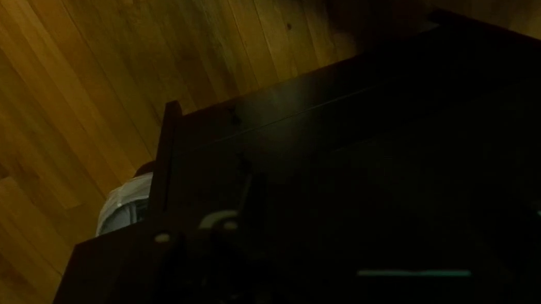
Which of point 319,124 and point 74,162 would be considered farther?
point 74,162

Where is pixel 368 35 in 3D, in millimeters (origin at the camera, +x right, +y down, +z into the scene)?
(295, -349, 1117)

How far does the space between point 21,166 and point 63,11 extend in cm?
48.3

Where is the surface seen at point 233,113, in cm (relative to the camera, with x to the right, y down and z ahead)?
(-9.0, -9.5, 94.6)

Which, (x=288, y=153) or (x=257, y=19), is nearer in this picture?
(x=288, y=153)

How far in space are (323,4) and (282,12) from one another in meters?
0.12

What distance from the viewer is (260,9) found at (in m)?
1.03

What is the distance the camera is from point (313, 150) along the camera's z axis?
28.57 inches

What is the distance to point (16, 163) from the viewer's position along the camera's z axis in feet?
3.74

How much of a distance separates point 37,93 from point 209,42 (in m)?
0.47

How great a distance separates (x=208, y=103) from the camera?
44.86 inches

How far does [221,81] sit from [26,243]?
2.736 feet

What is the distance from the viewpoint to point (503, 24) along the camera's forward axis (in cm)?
116.7

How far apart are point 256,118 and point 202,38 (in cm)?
31.3

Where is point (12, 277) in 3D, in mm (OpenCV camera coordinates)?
(-866, 423, 1342)

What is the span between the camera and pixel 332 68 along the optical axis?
995mm

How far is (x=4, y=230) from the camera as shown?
49.15 inches

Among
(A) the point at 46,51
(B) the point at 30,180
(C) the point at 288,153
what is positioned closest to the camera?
(C) the point at 288,153

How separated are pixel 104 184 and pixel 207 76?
18.86 inches

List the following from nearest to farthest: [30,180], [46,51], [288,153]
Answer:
[288,153] → [46,51] → [30,180]

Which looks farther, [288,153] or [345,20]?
[345,20]

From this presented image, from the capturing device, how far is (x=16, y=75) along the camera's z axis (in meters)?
1.01

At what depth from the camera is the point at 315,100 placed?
878 millimetres
